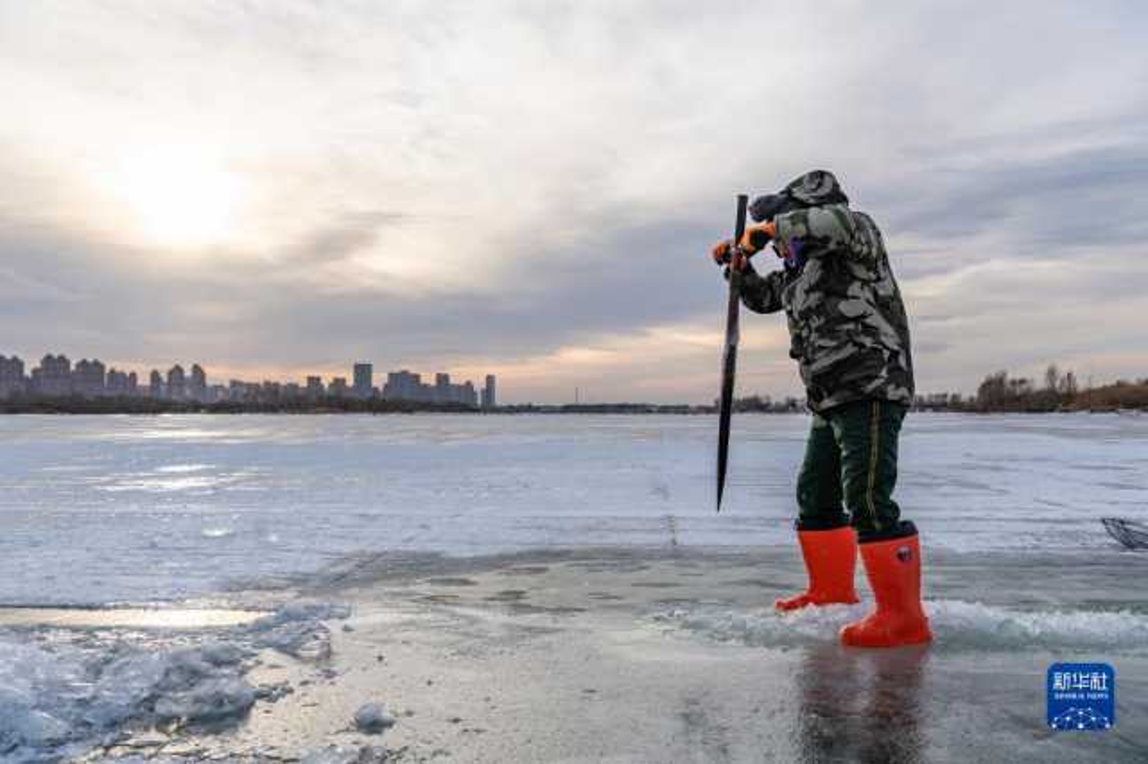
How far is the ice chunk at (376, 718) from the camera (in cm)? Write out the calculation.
Endpoints: (353, 718), (395, 719)
Real span ≈ 11.3 cm
Apparent span = √((395 − 353)² + (719 − 718)²) = 42 px
Focal length ≈ 920 px
Distance from the camera = focal length × real span / apparent span = 920 × 11.3 / 42 = 247.5 cm
